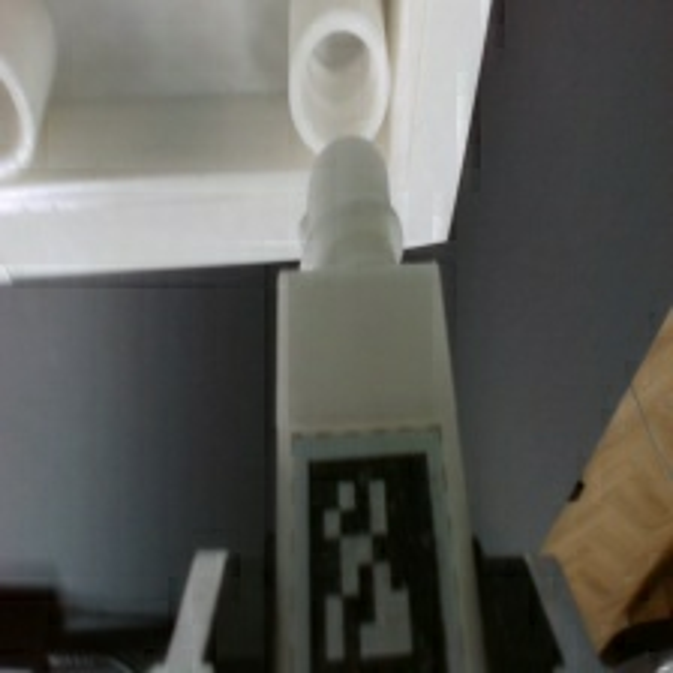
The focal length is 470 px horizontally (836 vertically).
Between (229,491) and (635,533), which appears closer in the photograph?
(229,491)

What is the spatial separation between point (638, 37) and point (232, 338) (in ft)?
0.673

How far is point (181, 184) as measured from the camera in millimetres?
172

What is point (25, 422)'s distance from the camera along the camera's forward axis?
0.283 metres

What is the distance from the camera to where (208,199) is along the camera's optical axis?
0.578 ft

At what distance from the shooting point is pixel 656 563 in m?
2.129

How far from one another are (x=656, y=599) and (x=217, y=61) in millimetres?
2820

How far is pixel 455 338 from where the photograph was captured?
0.276 meters

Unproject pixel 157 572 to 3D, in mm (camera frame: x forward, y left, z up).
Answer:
(397, 153, -113)

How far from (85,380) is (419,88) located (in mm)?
211

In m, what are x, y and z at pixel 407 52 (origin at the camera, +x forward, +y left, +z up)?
(0.154, -0.021, 0.051)

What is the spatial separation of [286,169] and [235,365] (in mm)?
116

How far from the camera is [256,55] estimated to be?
0.180 metres

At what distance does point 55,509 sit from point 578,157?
35.0 centimetres

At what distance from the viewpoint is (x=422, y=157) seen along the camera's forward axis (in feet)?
0.572

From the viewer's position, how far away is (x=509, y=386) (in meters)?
0.304

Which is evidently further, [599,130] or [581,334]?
[581,334]

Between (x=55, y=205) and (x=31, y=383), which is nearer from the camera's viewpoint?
(x=55, y=205)

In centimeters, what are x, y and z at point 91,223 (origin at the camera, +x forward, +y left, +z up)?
(17.7, 9.3, 2.2)

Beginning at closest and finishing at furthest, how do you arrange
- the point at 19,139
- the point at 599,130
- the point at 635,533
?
the point at 19,139, the point at 599,130, the point at 635,533

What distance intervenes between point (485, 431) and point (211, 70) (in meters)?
0.230

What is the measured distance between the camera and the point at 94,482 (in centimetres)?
32.1

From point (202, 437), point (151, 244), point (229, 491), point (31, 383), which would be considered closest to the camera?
point (151, 244)
